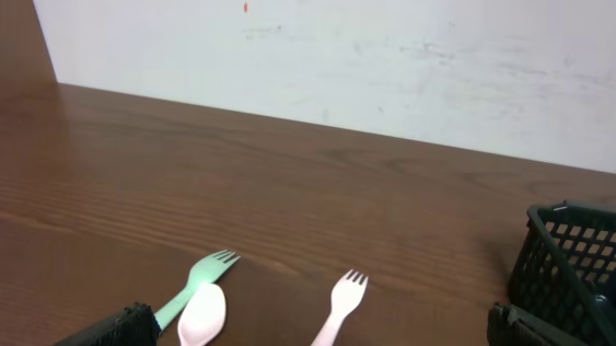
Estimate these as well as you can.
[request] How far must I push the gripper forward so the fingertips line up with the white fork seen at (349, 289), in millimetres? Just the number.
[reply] 171
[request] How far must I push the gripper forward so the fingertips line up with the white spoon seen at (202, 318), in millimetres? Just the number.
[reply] 130
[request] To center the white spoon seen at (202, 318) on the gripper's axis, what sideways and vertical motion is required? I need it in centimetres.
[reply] left: 8.8, then down: 12.8
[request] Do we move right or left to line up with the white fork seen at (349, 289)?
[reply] right
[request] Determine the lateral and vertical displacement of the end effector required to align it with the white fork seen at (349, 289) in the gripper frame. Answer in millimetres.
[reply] right: 27, then down: 135
